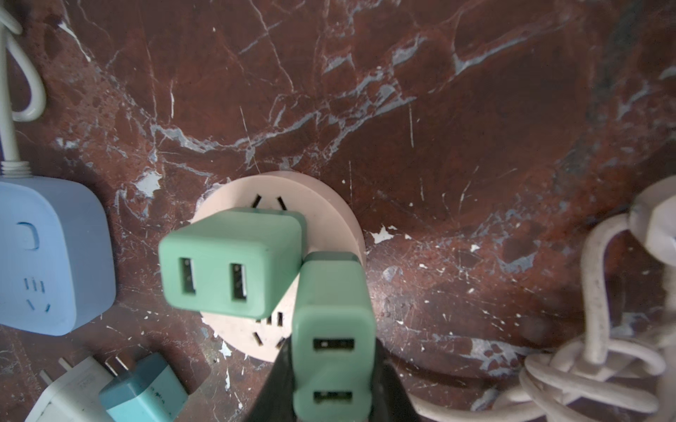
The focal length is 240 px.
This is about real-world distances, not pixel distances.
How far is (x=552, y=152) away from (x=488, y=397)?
0.144 m

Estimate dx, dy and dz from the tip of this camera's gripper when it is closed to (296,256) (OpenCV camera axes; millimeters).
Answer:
(-12, -34, 2)

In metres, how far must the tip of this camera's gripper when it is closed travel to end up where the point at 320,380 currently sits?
0.020

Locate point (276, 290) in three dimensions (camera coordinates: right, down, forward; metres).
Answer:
(-0.018, 0.024, 0.079)

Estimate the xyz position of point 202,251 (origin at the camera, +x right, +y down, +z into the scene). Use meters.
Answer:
(-0.040, 0.011, 0.076)

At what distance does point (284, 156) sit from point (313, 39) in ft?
0.198

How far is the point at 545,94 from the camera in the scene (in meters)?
0.116

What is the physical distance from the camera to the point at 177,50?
0.140 metres

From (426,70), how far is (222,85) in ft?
0.374

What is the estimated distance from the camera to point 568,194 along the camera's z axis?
0.123 m

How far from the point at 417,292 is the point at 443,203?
2.08 inches

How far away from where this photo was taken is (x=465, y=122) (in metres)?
0.124

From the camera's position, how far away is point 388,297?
0.491 ft

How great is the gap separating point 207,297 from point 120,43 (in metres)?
0.164

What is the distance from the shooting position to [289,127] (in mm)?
138

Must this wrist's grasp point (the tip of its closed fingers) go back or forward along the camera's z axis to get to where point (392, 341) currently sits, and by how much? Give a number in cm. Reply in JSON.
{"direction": "forward", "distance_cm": 6.1}

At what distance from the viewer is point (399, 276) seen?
0.478ft

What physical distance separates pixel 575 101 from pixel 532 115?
0.018 metres

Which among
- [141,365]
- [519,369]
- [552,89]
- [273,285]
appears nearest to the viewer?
[273,285]

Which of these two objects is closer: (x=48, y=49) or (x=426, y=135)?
(x=426, y=135)

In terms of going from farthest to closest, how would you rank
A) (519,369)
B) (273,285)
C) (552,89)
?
(519,369), (552,89), (273,285)

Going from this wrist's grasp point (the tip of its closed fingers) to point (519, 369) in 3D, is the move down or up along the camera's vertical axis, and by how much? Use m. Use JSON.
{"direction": "down", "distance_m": 0.039}

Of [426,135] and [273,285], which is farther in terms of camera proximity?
[426,135]

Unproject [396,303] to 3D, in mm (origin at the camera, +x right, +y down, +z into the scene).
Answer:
(42, 53, 149)

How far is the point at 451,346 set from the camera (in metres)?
0.149

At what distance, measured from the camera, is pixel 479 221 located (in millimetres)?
132
